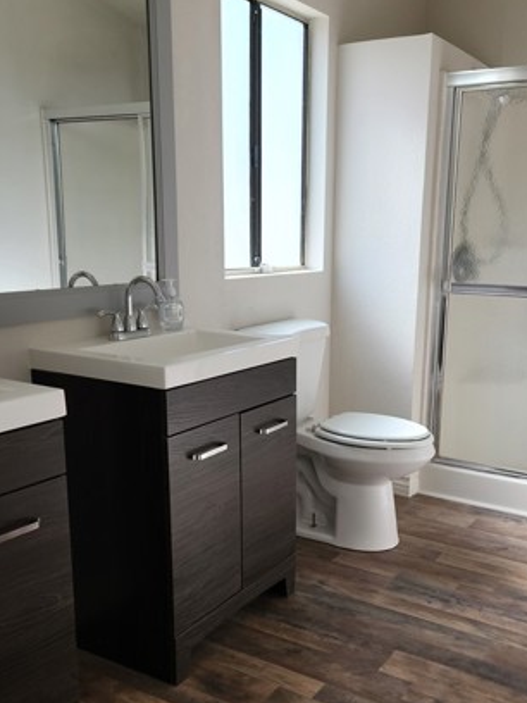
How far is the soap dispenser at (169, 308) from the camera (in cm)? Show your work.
Opposite edges: (171, 278), (171, 331)
Real size ≈ 16.8 cm
Apparent size = 331 - 278 = 53 px
Focal length ≈ 730 px
Depth = focal length * real size / apparent size = 730 * 16.8 / 53 = 231.4 cm
